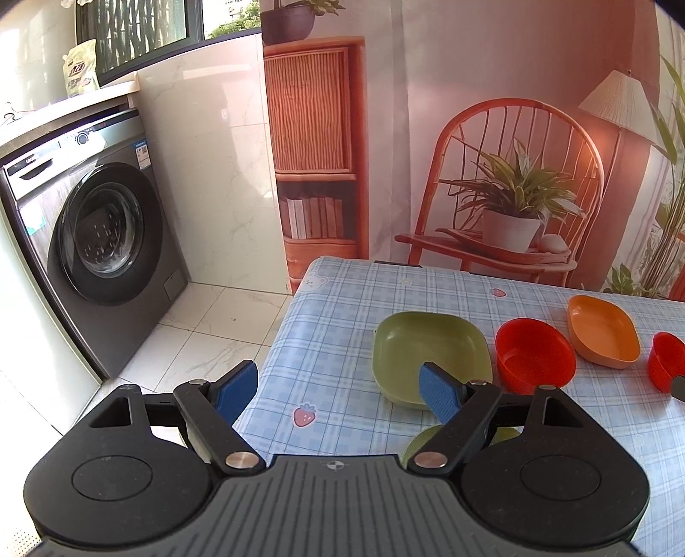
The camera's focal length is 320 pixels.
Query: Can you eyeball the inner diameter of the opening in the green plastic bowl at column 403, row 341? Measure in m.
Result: 0.145
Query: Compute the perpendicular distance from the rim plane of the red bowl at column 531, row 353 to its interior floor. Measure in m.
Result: 0.044
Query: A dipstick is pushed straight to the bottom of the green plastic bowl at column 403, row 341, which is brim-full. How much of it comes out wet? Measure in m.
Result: 0.028
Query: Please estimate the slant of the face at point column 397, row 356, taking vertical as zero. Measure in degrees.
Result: 71
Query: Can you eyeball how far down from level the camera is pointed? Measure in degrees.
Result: 35
